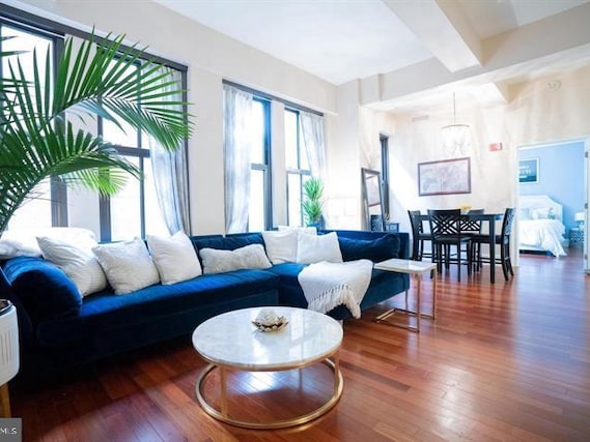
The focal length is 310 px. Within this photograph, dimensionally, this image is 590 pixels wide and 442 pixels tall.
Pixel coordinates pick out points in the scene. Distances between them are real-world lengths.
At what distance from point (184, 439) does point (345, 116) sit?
16.5 ft

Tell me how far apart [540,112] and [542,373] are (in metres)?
4.86

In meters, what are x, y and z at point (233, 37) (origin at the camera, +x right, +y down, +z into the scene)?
(-0.76, -2.27, 3.78)

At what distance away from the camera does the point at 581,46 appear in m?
3.51

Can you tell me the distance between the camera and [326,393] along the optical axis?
1755 mm

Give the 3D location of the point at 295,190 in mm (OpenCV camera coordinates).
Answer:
(-9, -488, 4993)

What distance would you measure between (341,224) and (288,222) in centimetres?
104

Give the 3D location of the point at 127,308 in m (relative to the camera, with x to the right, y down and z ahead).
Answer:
(-1.12, 0.58, 1.99)

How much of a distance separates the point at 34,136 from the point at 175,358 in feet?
5.45

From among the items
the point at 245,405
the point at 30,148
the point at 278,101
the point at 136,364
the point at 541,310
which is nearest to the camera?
the point at 30,148

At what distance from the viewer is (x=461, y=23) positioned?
3.48 metres

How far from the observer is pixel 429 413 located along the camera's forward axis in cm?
158

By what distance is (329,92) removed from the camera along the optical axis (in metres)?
5.28

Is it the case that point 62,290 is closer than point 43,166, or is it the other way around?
point 43,166

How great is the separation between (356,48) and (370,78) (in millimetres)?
1036

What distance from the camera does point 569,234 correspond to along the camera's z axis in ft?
23.7

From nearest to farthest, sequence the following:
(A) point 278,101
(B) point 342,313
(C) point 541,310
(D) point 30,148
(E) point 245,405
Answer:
(D) point 30,148, (E) point 245,405, (B) point 342,313, (C) point 541,310, (A) point 278,101

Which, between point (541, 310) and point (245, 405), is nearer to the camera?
point (245, 405)

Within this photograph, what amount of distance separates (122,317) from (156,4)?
10.0 feet

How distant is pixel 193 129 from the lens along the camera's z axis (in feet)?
11.2

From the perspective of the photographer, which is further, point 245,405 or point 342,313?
point 342,313

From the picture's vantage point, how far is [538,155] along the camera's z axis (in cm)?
772

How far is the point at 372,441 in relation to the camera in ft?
4.56
